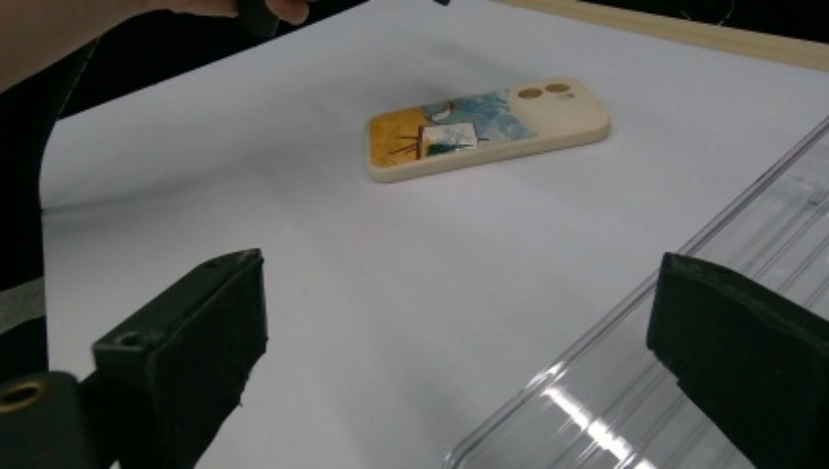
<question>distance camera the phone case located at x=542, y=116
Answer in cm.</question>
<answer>I'd say 29.2 centimeters.</answer>
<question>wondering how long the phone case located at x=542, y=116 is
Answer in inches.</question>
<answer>Around 6.4 inches long.</answer>
